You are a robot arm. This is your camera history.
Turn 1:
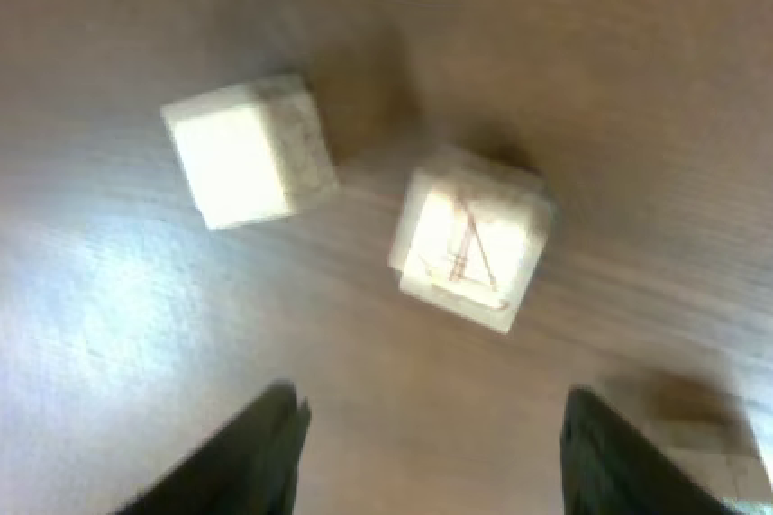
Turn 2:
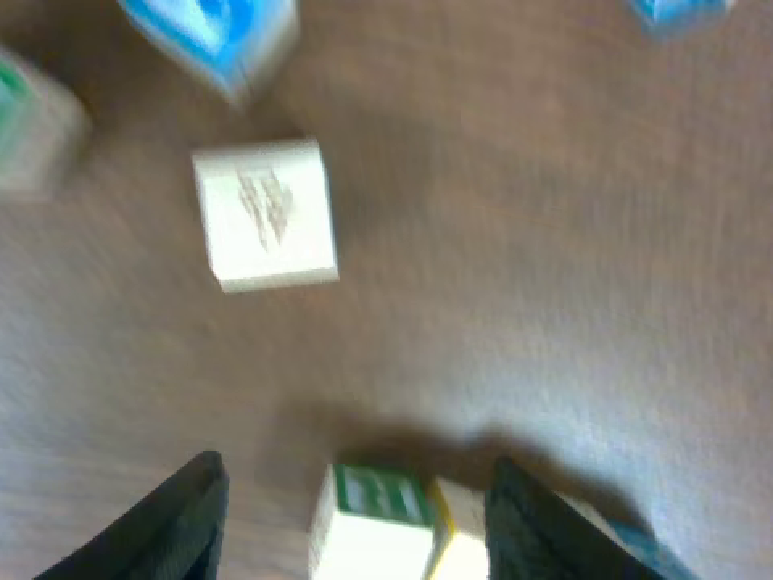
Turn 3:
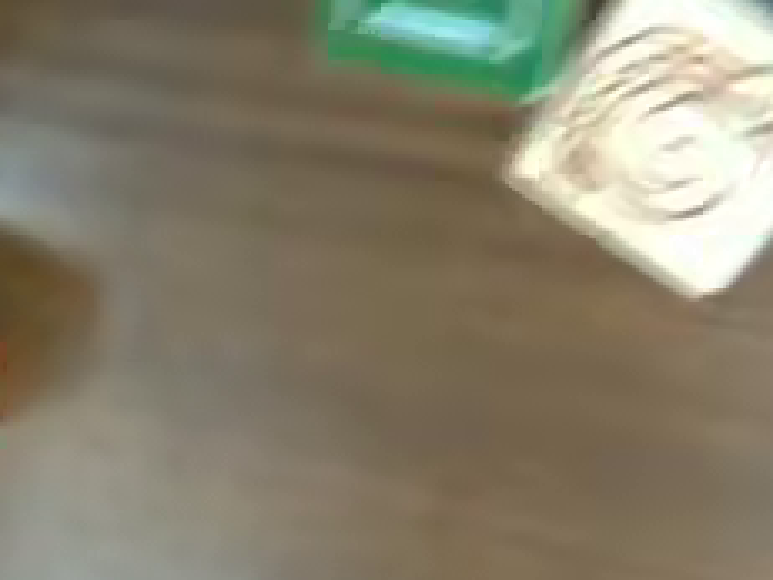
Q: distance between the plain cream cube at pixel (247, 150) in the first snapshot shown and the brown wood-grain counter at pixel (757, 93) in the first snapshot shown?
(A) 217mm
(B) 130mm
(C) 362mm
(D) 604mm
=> B
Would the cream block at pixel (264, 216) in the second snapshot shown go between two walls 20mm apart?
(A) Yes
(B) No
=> B
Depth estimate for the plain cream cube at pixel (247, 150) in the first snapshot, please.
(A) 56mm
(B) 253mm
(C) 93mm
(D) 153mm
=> D
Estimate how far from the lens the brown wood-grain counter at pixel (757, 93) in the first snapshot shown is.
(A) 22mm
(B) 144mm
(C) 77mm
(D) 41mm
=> B
